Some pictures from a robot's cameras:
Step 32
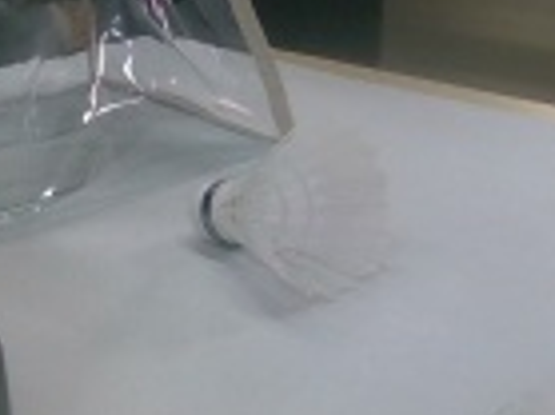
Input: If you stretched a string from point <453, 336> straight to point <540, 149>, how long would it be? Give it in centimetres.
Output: approx. 20.7 cm
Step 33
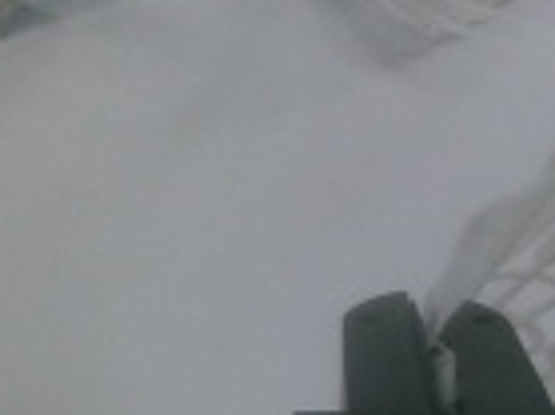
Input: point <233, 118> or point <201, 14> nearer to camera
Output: point <233, 118>
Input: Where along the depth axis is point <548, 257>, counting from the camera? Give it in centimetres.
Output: approx. 16.4 cm
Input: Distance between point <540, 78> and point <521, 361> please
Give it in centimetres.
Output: approx. 15.3 cm
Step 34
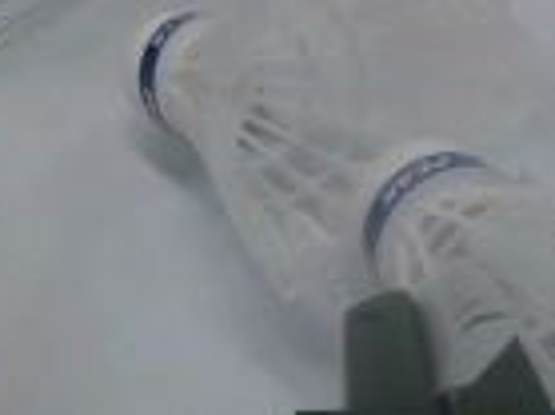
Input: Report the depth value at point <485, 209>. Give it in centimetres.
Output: approx. 12.4 cm
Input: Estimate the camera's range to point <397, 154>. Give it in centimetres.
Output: approx. 14.0 cm
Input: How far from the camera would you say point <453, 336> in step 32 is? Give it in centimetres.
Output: approx. 28.3 cm
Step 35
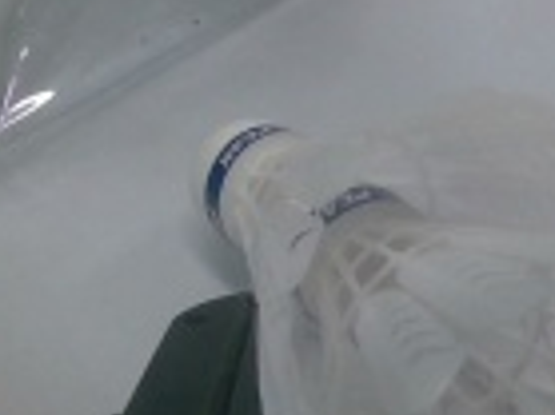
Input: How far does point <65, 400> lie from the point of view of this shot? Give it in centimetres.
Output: approx. 16.7 cm
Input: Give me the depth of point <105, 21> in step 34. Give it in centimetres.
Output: approx. 23.0 cm
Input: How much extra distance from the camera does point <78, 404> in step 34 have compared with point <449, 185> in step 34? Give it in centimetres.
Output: approx. 2.4 cm
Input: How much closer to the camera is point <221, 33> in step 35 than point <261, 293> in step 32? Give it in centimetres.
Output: 7.8 cm
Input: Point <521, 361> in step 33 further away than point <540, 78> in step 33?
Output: no
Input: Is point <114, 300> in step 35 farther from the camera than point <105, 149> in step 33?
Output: no
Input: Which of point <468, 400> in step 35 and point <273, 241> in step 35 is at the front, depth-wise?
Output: point <468, 400> in step 35
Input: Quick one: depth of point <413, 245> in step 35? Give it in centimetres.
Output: approx. 13.2 cm
